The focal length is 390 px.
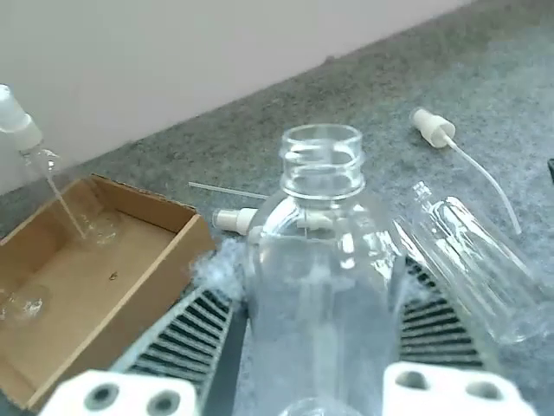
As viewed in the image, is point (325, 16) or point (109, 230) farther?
point (325, 16)

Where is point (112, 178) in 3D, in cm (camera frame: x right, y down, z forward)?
(-17.4, -3.0, 41.7)

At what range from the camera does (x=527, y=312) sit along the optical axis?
224mm

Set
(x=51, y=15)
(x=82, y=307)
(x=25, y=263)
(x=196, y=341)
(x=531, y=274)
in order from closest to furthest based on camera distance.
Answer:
1. (x=196, y=341)
2. (x=531, y=274)
3. (x=82, y=307)
4. (x=25, y=263)
5. (x=51, y=15)

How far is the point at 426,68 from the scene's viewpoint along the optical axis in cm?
42.4

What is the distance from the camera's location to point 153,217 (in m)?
0.34

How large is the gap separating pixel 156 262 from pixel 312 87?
0.931 feet

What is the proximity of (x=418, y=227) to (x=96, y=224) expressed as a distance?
0.28m

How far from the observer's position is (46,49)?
0.38 m

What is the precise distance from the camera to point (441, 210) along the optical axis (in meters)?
0.29

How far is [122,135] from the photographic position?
45.3cm

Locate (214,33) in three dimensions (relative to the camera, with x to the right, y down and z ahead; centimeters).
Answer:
(-6.7, -18.6, 42.0)

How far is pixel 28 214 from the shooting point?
409mm

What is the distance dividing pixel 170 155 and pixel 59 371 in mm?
253

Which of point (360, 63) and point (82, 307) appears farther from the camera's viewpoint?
point (360, 63)

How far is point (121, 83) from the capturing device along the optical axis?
16.48 inches

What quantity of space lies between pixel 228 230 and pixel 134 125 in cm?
21.2

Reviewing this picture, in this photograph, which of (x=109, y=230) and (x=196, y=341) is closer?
(x=196, y=341)

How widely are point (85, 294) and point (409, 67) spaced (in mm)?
392

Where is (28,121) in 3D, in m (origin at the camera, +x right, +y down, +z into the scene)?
(-0.171, -0.059, 0.271)

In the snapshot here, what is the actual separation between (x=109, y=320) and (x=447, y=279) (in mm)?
210

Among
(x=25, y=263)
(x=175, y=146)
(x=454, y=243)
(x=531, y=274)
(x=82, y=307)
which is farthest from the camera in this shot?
(x=175, y=146)

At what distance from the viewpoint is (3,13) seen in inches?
13.57
